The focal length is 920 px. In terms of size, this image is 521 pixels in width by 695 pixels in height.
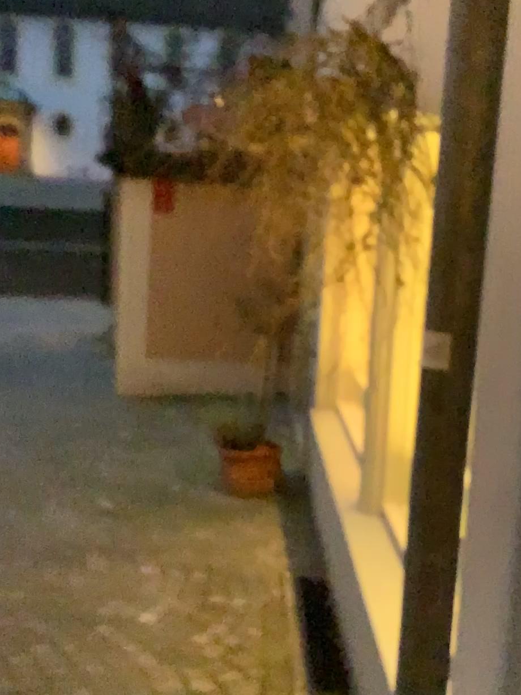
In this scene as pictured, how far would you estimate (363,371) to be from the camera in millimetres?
2990

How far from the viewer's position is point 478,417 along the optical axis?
1380mm

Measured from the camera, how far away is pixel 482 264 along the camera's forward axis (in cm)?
143

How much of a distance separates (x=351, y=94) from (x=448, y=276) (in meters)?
0.97

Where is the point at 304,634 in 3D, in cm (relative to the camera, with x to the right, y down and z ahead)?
(16, 102, 331)

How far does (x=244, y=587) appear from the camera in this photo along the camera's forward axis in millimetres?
3794

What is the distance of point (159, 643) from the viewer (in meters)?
3.26

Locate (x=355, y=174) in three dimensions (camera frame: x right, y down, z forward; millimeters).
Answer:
(204, -370, 1969)

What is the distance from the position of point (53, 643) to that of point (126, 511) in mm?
1631

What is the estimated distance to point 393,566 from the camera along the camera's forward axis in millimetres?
2681

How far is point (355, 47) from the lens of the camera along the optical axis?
2.16 m

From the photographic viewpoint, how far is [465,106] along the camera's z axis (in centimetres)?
121

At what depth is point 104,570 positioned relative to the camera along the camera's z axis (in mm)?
4022

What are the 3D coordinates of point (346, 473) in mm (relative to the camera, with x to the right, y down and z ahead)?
(302, 438, 3242)
